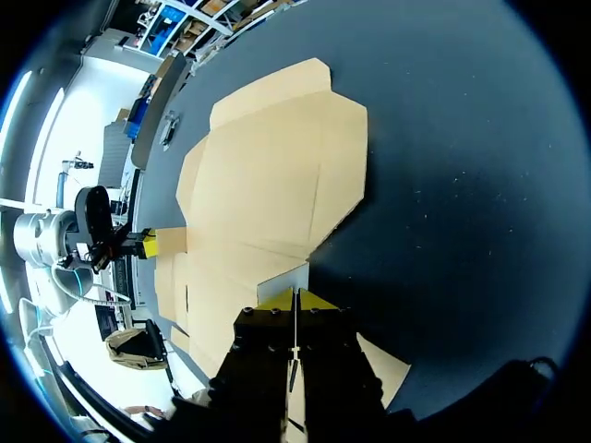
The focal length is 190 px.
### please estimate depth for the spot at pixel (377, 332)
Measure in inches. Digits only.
3.9

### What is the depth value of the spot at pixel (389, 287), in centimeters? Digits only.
10.0

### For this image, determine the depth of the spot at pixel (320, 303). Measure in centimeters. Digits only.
9.0

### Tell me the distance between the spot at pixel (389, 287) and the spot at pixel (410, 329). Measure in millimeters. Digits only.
31

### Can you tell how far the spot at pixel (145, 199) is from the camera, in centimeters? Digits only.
45.7

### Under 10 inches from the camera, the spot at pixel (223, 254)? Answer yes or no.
yes

